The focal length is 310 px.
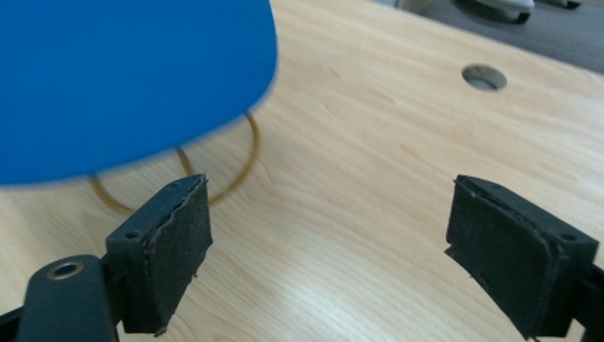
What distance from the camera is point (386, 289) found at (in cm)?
21.9

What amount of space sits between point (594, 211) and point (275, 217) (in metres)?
0.264

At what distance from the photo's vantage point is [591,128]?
1.024 ft

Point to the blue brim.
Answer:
(128, 79)

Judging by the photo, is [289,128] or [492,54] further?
[492,54]

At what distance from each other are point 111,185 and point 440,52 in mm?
404

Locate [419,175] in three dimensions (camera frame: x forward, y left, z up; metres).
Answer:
(0.278, -0.106, -0.005)

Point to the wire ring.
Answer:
(242, 167)

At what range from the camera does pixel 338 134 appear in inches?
12.17

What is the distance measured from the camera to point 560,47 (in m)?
1.437

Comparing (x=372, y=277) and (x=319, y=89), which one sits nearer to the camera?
(x=372, y=277)

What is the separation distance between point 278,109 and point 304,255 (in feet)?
0.541

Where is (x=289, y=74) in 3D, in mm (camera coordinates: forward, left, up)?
(368, 14, 114)

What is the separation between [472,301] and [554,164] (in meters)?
0.167

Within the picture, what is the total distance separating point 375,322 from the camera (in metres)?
0.206

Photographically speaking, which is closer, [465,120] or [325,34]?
[465,120]

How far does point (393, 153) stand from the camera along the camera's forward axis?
0.294 meters

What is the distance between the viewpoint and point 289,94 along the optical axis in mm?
346

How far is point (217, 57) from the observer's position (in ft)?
0.475
